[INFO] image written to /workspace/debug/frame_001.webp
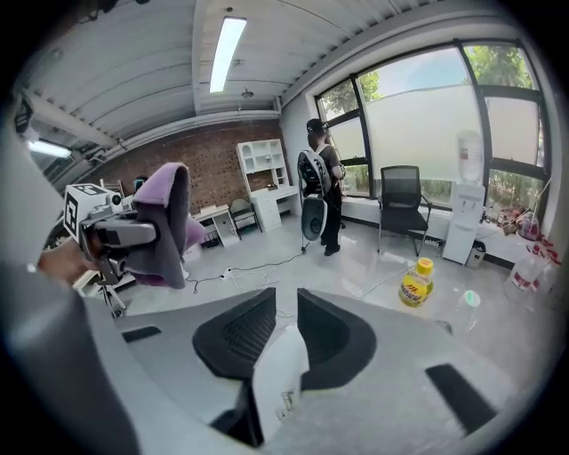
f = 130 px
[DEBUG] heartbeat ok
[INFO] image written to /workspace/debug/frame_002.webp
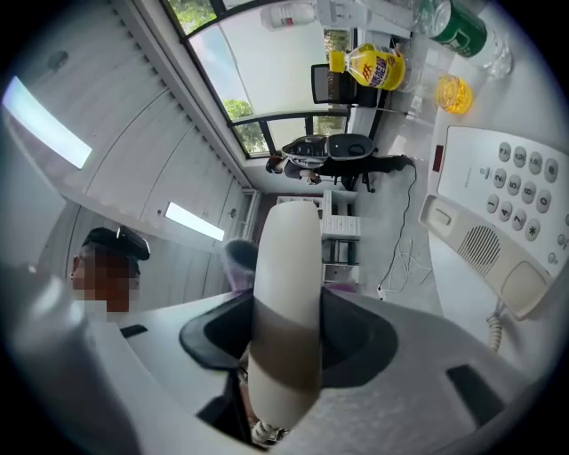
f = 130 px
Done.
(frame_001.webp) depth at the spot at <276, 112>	2.56 m
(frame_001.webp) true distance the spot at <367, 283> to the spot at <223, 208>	2.50 m
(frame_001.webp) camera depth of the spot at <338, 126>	2.14 m
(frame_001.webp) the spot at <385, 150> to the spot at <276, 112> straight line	2.46 m
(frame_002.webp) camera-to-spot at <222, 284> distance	2.92 m
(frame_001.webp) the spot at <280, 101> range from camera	2.51 m
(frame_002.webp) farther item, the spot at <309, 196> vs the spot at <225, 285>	The spot at <309, 196>
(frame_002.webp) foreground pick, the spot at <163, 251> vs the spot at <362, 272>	The spot at <163, 251>
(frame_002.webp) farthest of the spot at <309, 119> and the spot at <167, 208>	The spot at <309, 119>
